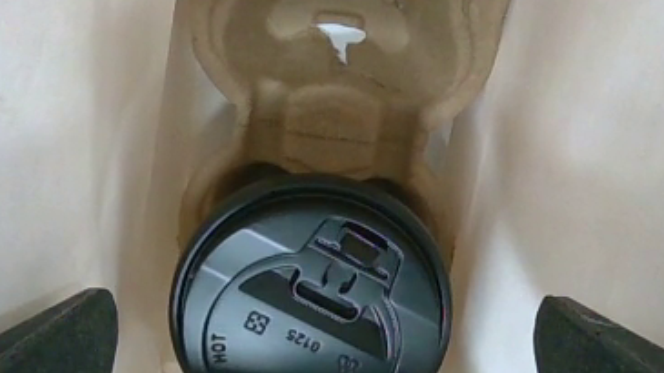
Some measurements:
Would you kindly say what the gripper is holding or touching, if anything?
The gripper does not appear to be holding or touching anything, as its fingers are wide open.
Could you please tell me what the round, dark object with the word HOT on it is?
It is the plastic lid of a takeaway drink cup.
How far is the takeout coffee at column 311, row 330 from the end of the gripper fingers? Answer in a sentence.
The gap from the gripper tips to the takeout coffee at column 311, row 330 is around 67 millimeters.
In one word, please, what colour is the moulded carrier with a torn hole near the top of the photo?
Brown
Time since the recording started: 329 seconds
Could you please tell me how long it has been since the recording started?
329 seconds
